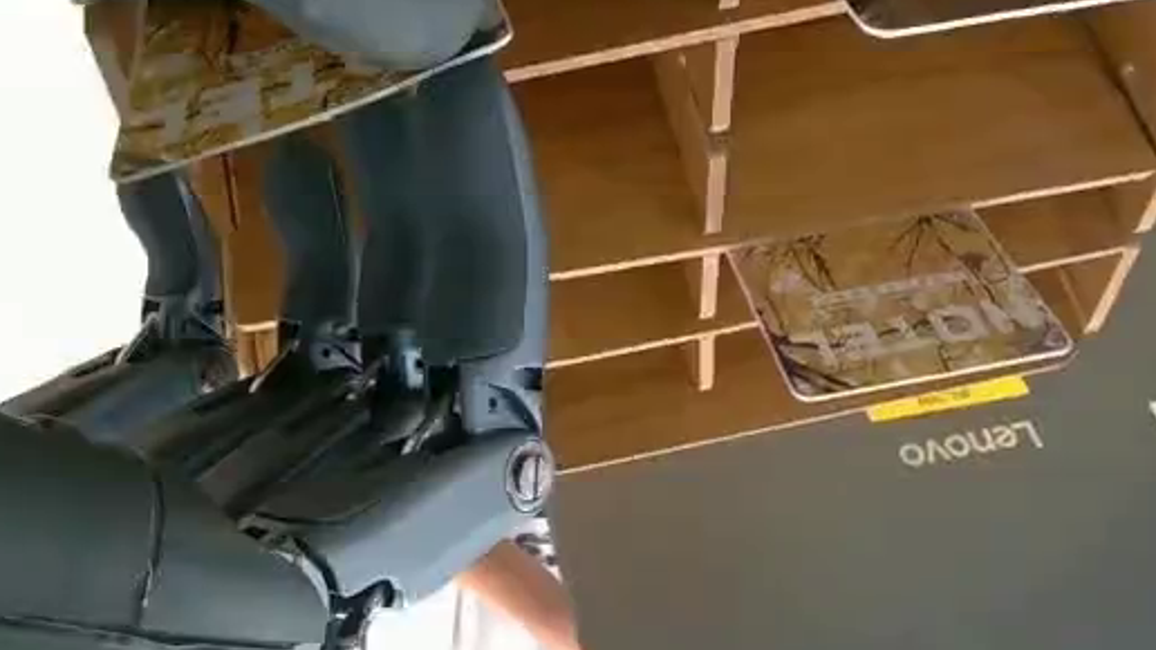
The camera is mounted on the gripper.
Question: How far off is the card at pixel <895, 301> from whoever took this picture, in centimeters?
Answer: 19.3

